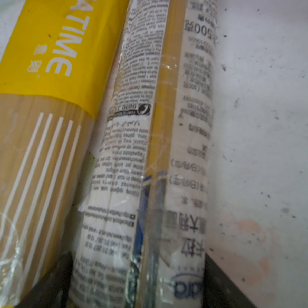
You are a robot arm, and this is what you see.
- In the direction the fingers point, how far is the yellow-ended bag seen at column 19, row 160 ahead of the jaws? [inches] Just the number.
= 0.8
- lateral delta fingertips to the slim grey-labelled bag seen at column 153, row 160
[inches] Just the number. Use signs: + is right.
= 0.4
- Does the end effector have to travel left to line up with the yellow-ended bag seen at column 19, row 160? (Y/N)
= Y
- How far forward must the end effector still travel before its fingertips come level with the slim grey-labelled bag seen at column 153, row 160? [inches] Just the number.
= 0.4
